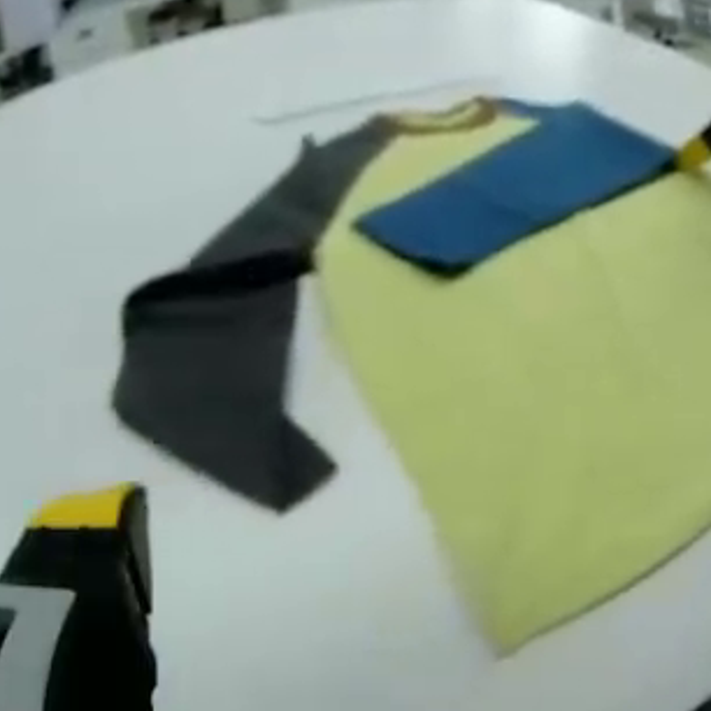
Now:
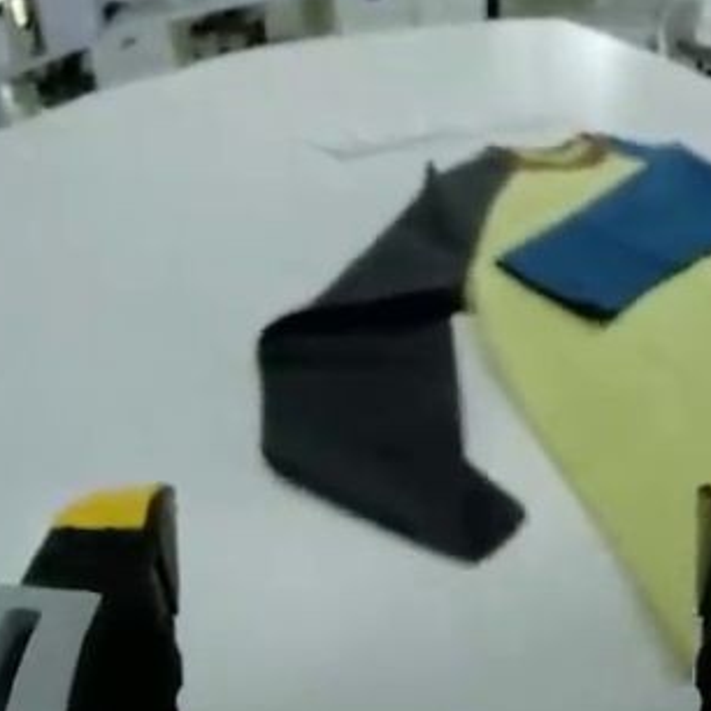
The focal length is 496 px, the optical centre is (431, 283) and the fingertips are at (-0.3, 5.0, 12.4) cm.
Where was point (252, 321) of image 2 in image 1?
[123, 288]
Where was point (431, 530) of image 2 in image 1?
[244, 480]
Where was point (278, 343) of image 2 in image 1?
[140, 306]
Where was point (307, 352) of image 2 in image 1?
[162, 314]
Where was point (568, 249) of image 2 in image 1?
[429, 209]
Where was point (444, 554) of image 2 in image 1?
[256, 503]
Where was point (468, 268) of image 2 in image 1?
[323, 231]
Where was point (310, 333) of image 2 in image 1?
[168, 296]
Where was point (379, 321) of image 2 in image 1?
[231, 284]
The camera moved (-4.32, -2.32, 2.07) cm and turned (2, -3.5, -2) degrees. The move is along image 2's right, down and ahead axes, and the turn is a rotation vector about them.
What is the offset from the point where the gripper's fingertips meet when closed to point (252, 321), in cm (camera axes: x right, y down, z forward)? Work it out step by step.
In image 1: (123, 288)
Lens distortion: too large to triangulate
Estimated depth ≈ 30.1 cm
Right of the camera ≈ -11.5 cm
Down from the camera ≈ 2.4 cm
From the fingertips = (right, down, depth) - fingertips = (-11.5, 2.4, 30.1) - (-0.3, 5.0, 12.4) = (-11.2, -2.6, 17.7) cm
Between the fingers? no
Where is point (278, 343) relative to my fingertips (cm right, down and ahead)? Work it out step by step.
In image 1: (140, 306)
Lens distortion: too large to triangulate
Estimated depth ≈ 27.3 cm
Right of the camera ≈ -8.8 cm
Down from the camera ≈ 3.4 cm
From the fingertips = (right, down, depth) - fingertips = (-8.8, 3.4, 27.3) - (-0.3, 5.0, 12.4) = (-8.5, -1.6, 14.9) cm
Between the fingers? no
